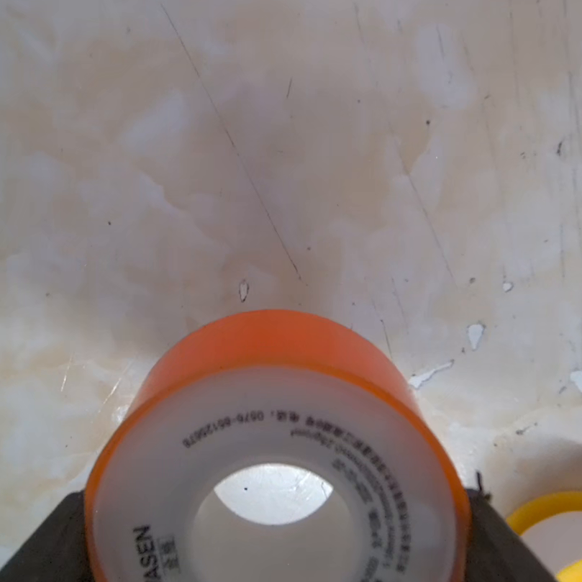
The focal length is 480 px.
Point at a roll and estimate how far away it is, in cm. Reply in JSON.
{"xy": [348, 569], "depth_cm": 8.5}
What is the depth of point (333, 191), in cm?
14.6
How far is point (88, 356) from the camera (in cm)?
15.4
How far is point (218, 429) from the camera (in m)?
0.08
